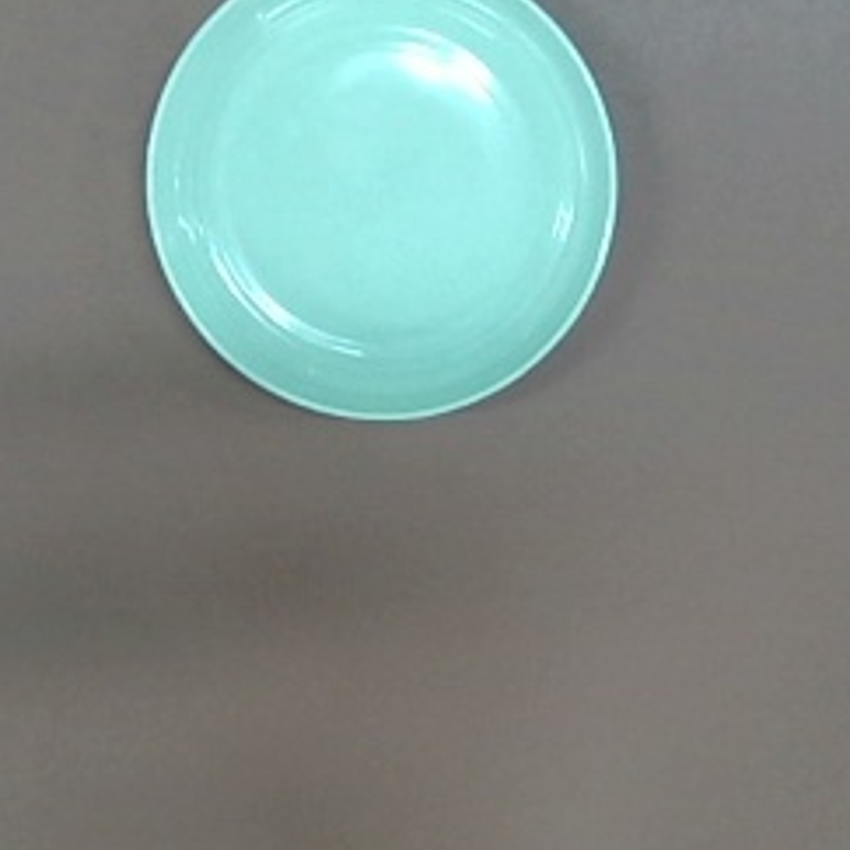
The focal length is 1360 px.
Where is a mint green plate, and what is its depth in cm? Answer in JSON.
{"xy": [383, 180], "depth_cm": 59.0}
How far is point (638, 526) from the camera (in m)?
0.62
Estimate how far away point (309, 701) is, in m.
0.65
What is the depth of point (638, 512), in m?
0.62
